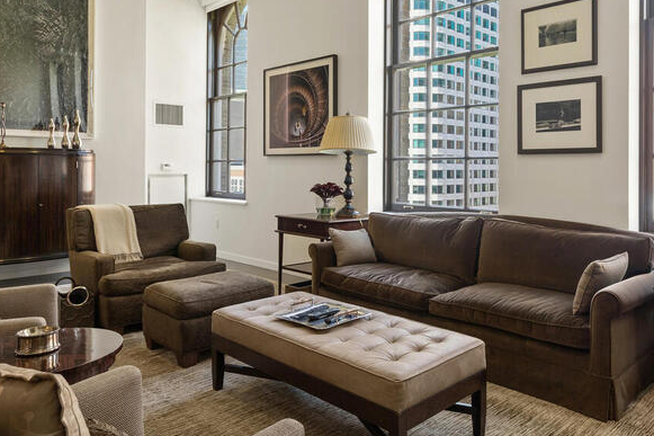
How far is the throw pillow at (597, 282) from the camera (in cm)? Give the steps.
Edge pixels: (571, 308), (628, 254)
True size ≈ 34.8 cm
Size in pixels = √((628 − 571)² + (308 − 254)²) = 79 px
Focal length ≈ 560 px
Depth = focal length × true size / size in pixels = 560 × 34.8 / 79 = 246.7 cm
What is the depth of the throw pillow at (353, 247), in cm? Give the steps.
Edge pixels: (332, 247), (373, 247)
True size ≈ 28.1 cm
Size in pixels = 373 − 332 = 41 px
Depth = focal length × true size / size in pixels = 560 × 28.1 / 41 = 383.8 cm
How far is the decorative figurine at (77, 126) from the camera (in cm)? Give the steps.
Edge pixels: (76, 109), (76, 149)
True size ≈ 38.8 cm
Size in pixels = 149 − 109 = 40 px
Depth = focal length × true size / size in pixels = 560 × 38.8 / 40 = 543.2 cm
